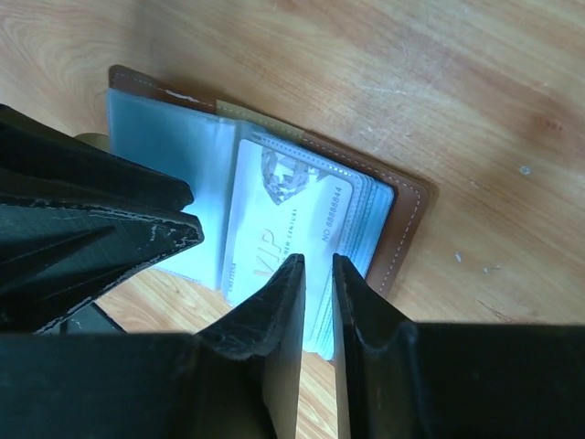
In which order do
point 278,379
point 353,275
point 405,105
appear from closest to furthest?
point 278,379, point 353,275, point 405,105

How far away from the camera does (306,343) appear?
0.189 m

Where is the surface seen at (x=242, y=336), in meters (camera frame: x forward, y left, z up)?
(0.074, 0.009, -0.022)

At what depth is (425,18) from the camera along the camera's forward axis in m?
0.124

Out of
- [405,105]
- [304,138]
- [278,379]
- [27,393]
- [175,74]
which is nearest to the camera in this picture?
[27,393]

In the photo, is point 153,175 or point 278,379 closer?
point 278,379

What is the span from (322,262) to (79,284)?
0.097m

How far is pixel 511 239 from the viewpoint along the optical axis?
5.24 inches

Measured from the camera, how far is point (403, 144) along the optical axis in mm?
142

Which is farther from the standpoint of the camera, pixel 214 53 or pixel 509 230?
pixel 214 53

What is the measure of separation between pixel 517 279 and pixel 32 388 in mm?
146

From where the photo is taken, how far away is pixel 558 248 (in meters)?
0.126

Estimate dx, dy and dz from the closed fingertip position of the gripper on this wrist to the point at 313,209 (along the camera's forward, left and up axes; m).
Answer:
(0.010, -0.005, 0.021)

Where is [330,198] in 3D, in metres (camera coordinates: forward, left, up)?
(0.154, -0.015, 0.008)

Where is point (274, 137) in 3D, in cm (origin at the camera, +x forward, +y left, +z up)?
(16.3, 0.7, 3.4)

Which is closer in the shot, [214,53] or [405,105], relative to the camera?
[405,105]

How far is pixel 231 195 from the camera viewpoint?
0.599 ft

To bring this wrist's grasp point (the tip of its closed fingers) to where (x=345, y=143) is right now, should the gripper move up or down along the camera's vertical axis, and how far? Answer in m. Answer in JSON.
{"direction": "up", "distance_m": 0.048}

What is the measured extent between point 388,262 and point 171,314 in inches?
6.46

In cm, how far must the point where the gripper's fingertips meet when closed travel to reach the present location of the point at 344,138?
5.2

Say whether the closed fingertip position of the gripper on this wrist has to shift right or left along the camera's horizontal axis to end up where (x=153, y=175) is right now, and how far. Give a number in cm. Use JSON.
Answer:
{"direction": "left", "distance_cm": 6.4}

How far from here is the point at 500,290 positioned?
0.464 feet

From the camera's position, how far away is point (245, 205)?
178 millimetres

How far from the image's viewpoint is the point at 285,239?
0.172 m

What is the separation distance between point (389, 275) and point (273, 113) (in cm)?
8.5

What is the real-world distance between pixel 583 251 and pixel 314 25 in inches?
4.83

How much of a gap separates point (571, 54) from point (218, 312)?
0.208 metres
